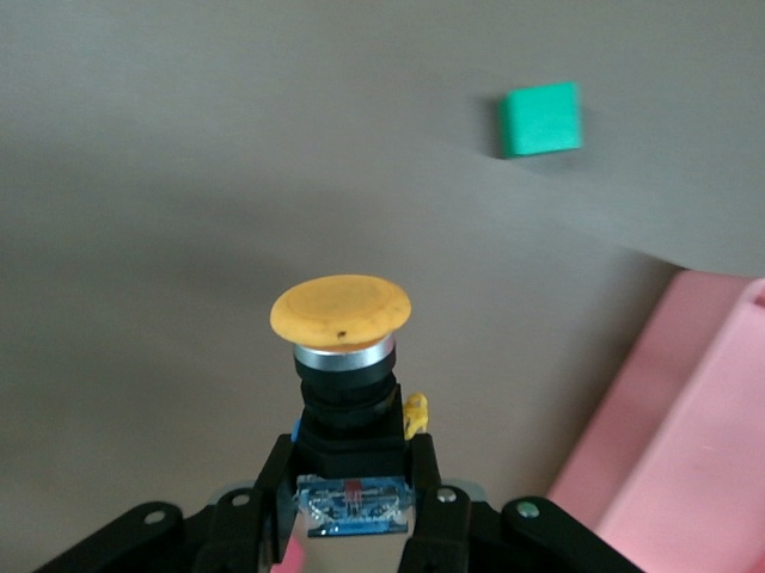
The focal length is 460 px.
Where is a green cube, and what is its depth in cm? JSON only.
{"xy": [540, 122], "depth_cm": 35.3}
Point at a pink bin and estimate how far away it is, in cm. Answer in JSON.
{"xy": [662, 474], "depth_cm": 46.1}
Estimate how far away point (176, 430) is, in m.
0.477
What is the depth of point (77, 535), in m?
0.510
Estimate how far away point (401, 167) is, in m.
0.413
